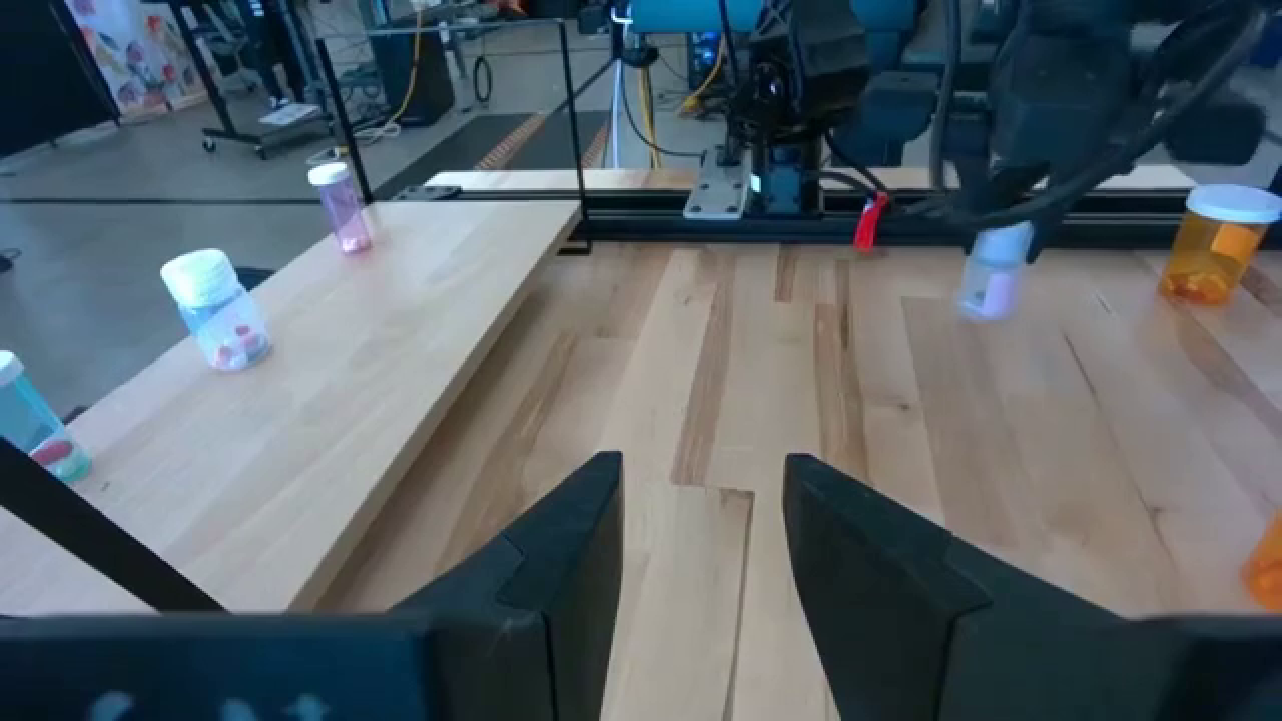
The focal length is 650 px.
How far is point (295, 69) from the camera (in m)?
4.034
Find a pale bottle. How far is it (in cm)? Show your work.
Pixel: (994, 271)
Opposite edges: (966, 262), (1020, 276)
Apparent size = √((1020 − 966)² + (276 − 262)²) = 56 px
Actual size ≈ 3.3 cm
Distance from the camera = focal length × actual size ÷ apparent size = 650 × 3.3 ÷ 56 = 38.3 cm
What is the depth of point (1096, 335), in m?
0.398
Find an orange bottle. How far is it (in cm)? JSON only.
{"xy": [1218, 243], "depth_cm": 40.0}
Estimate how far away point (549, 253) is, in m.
0.467
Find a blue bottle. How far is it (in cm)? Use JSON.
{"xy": [25, 417], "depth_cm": 28.6}
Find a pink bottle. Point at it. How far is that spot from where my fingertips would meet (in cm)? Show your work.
Where the fingertips would meet: at (706, 479), depth ≈ 11.0 cm
Pink bottle: at (343, 207), depth ≈ 46.9 cm
Ahead = object depth − fingertip depth = 46.9 − 11.0 = 35.9 cm
Right of the fingertips ≈ -23.0 cm
Down from the fingertips ≈ -13.5 cm
Straight-line distance = √(ahead² + right² + down²) = √(35.9² + (-23.0)² + (-13.5)²) = 44.7 cm
